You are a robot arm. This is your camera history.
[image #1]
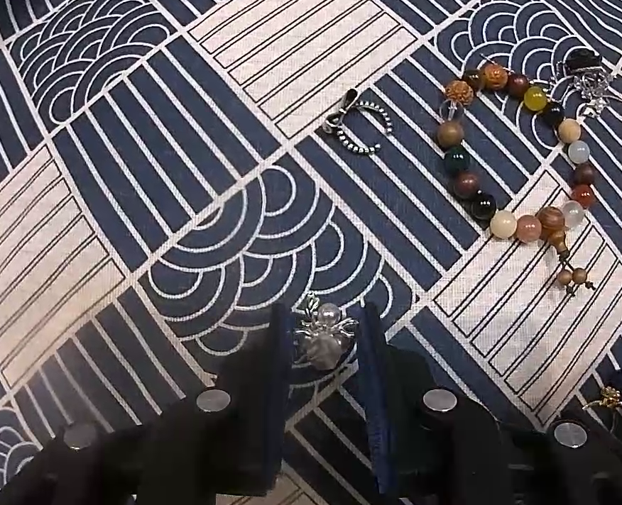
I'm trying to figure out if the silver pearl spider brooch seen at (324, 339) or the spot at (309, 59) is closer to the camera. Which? the silver pearl spider brooch seen at (324, 339)
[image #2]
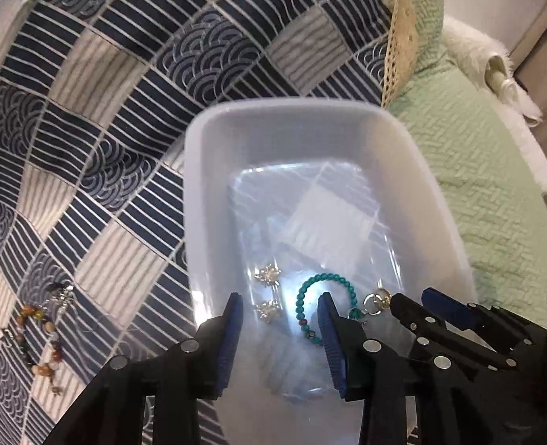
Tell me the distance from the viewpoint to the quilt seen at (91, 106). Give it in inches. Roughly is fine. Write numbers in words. six inches
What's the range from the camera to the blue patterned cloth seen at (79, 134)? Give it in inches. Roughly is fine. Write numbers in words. seven inches
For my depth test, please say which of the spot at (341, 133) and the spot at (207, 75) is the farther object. the spot at (341, 133)
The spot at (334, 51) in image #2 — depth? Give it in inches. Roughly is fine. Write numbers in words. eight inches
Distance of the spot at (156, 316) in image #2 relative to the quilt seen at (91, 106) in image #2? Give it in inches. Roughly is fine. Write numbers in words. eight inches
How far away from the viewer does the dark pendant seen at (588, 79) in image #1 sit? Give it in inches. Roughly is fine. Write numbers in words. seven inches
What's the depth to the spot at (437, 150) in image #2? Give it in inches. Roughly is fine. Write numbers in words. nine inches
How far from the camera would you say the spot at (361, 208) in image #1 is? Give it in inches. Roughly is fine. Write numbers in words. six inches
